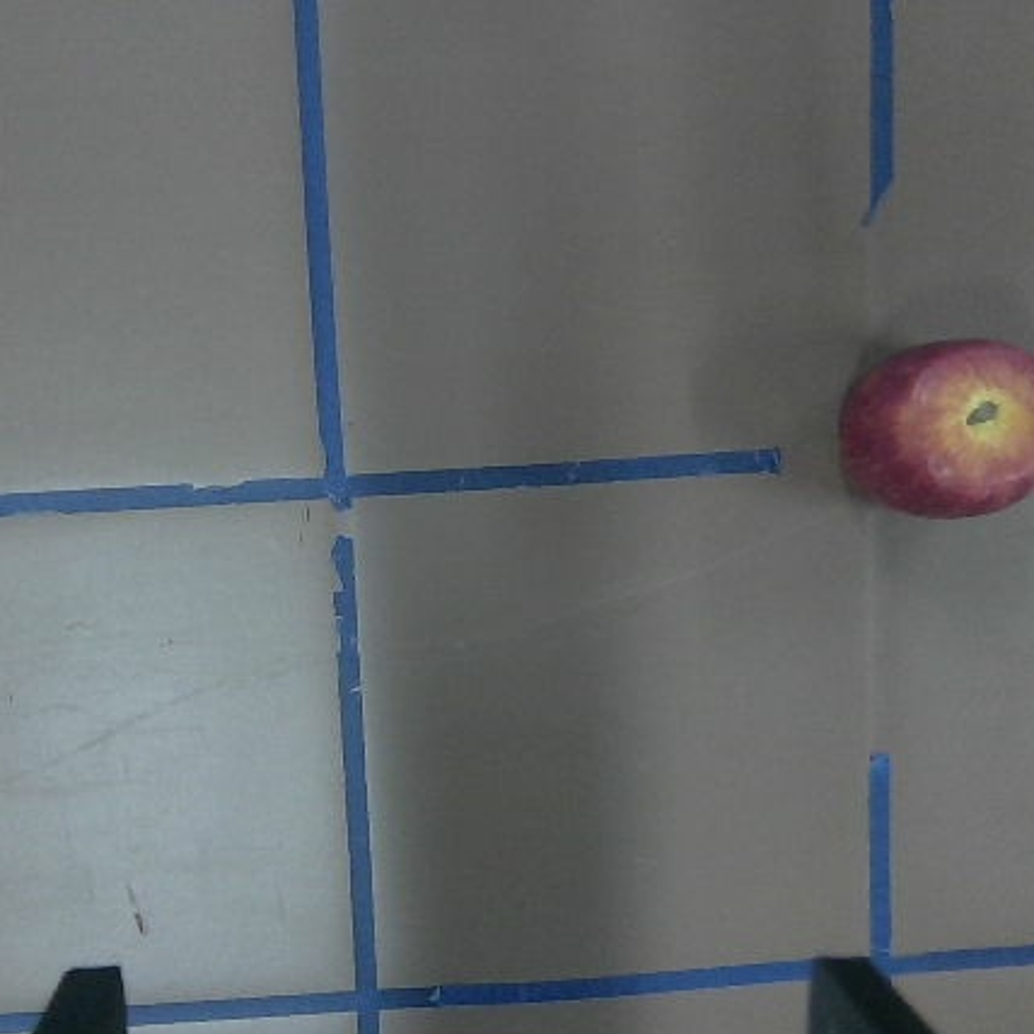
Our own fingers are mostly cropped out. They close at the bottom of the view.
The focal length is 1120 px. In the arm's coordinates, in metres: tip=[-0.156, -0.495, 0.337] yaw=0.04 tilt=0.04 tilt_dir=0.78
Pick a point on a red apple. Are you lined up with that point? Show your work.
Red apple: pixel (950, 428)
Where the gripper would land: (386, 647)
Offset right in the image ≈ 0.217 m
Offset up in the image ≈ 0.088 m
Image right, in the arm's axes = (cos(yaw), sin(yaw)) = (cos(0.04), sin(0.04)) = (0.999, 0.040)
Image up, in the arm's axes = (-sin(yaw), cos(yaw)) = (-0.040, 0.999)
Move = offset right × image right + offset up × image up = 0.217 × (0.999, 0.040) + 0.088 × (-0.040, 0.999) = (0.213, 0.097) m
Goal = tip + move = (-0.156, -0.495) + (0.213, 0.097) = (0.057, -0.398) m
Length of the move = √(0.213² + 0.097²) = 0.234 m
Lined up (within 0.02 m)? 0.234 ≥ 0.02, so no
